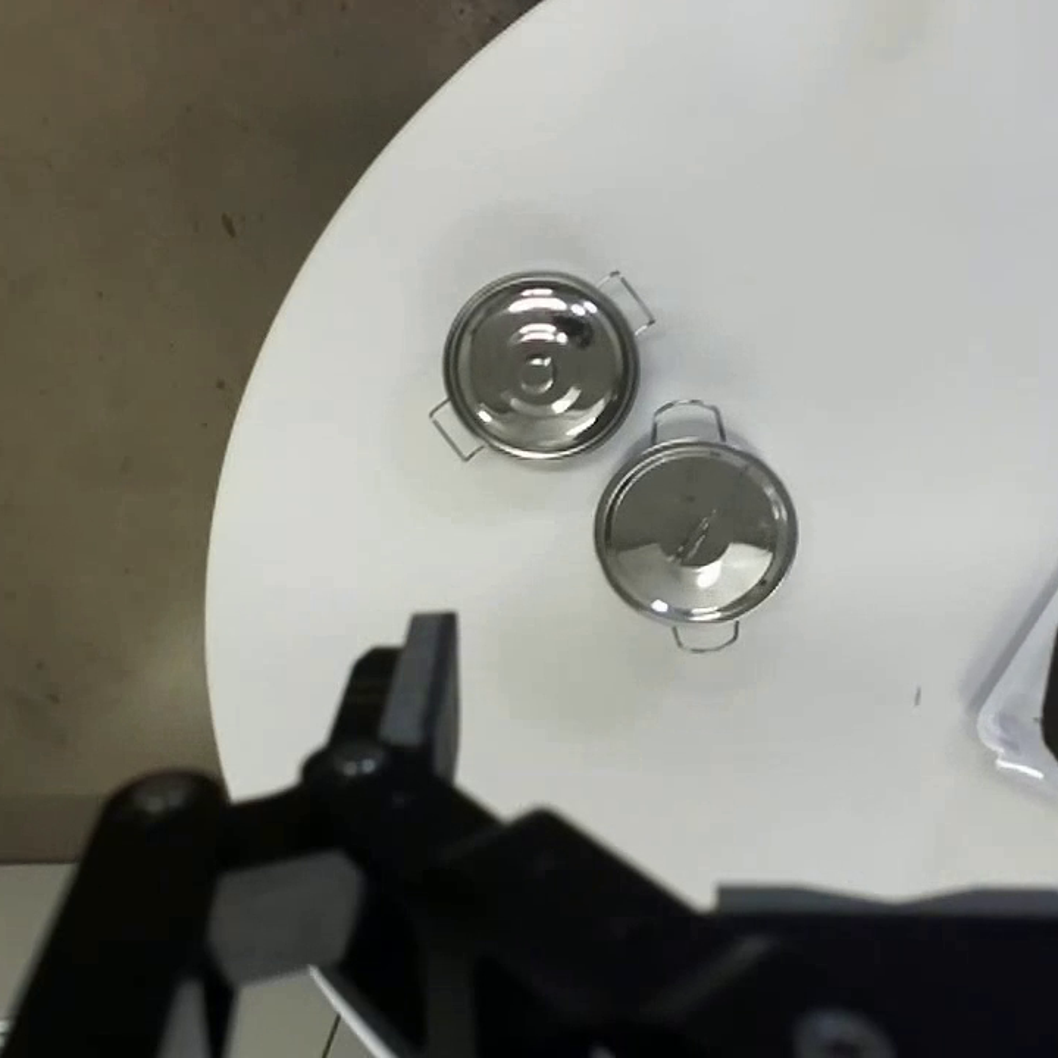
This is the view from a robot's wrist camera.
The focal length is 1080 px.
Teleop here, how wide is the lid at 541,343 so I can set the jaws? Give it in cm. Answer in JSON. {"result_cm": 10.1}
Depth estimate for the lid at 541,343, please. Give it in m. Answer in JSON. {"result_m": 0.546}
